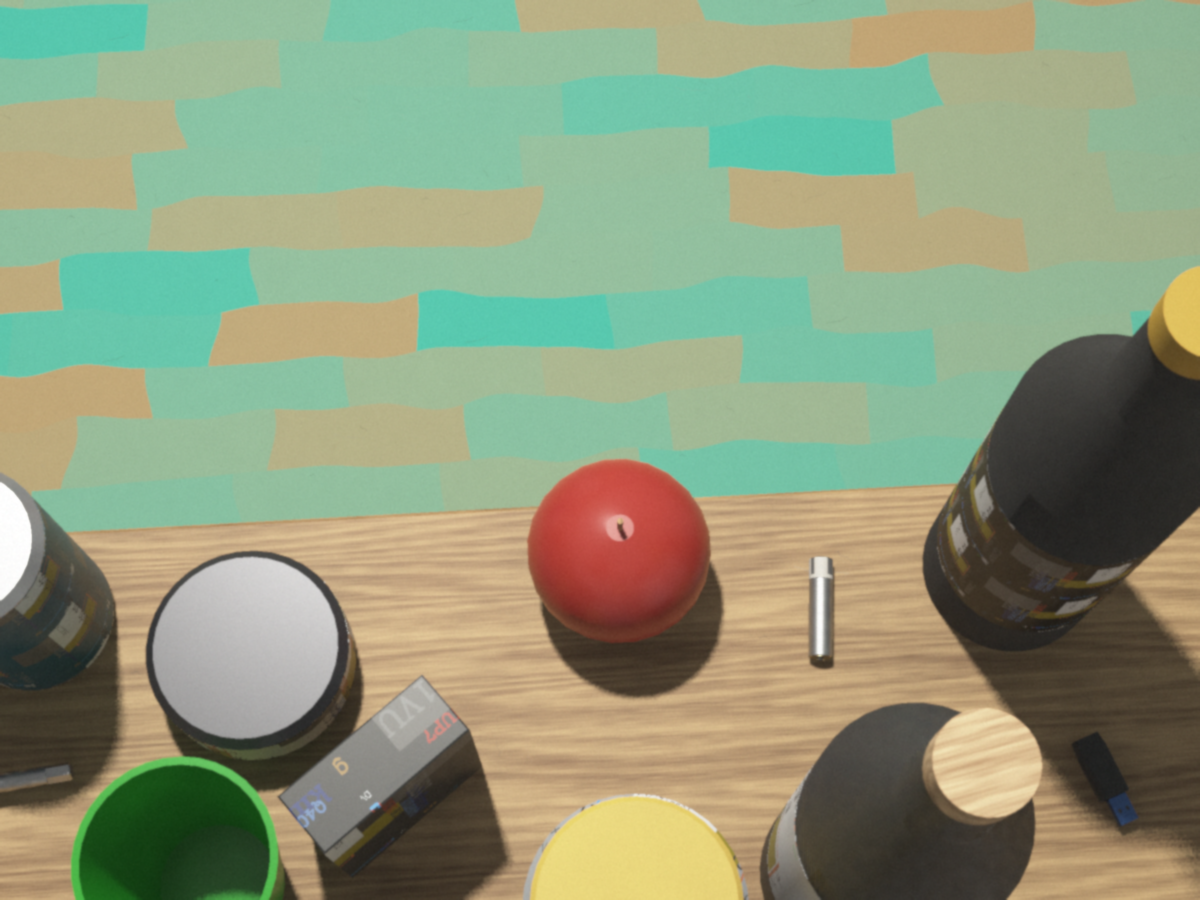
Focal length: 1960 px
the plug at pixel (1104, 776) ↔ the bottle at pixel (1073, 481) distance: 21.3 centimeters
estimated depth of the can at pixel (251, 655): 81.6 centimeters
the bottle at pixel (1073, 481) distance to camera: 66.5 centimeters
the surface at (1071, 214) camera depth: 169.0 centimeters
the surface at (411, 751) range from camera: 74.7 centimeters
range the can at pixel (251, 655) to the surface at (438, 718): 10.7 centimeters
